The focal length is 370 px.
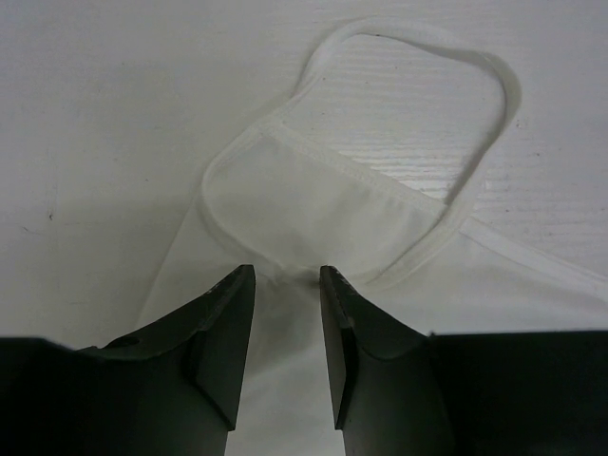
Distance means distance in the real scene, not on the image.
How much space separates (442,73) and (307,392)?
0.153 meters

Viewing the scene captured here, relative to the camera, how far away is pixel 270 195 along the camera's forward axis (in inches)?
6.22

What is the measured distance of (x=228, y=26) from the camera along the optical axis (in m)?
0.154

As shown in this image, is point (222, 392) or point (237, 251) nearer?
point (222, 392)

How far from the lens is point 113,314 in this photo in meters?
0.154

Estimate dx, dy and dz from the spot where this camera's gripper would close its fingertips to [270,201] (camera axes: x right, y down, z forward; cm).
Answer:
(-0.7, -3.0, 0.9)

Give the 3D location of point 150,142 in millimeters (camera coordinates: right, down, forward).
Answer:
(-61, -38, 153)

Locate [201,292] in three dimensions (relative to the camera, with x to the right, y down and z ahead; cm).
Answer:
(-4.0, 2.5, 15.7)

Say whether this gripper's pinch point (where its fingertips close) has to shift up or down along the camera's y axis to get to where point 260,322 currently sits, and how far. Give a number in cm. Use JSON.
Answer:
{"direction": "down", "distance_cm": 2.2}

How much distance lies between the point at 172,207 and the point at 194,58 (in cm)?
6.3

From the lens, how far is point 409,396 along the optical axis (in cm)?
4.3

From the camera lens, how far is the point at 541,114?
167 mm

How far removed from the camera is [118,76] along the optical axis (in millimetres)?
151

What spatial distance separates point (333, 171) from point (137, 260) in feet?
0.300

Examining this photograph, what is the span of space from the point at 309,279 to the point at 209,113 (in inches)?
3.23

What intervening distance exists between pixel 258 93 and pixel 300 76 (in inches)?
0.76

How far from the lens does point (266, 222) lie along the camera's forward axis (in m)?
0.158

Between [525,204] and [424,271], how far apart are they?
5.7 centimetres

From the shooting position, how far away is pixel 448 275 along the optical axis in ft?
0.546

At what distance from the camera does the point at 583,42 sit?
0.551 ft

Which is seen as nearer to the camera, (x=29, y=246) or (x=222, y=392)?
(x=222, y=392)

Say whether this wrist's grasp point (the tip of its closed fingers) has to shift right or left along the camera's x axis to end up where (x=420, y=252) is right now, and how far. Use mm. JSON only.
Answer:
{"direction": "right", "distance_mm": 60}

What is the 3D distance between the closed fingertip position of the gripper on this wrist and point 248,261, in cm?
1.9

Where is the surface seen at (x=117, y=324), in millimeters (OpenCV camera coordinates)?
(-76, 38, 155)
